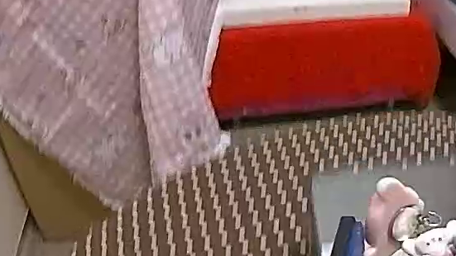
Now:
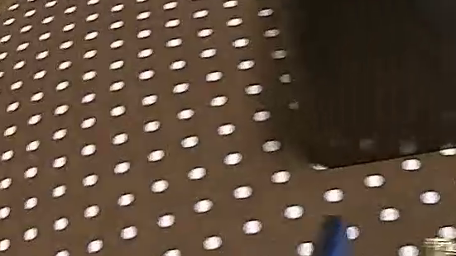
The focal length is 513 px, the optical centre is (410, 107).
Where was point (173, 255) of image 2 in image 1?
out of view
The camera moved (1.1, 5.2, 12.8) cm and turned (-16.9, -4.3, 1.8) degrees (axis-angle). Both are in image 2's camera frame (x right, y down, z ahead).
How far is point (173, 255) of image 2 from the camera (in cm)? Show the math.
In image 1: out of view, so can't triangulate
Depth ≈ 12.3 cm
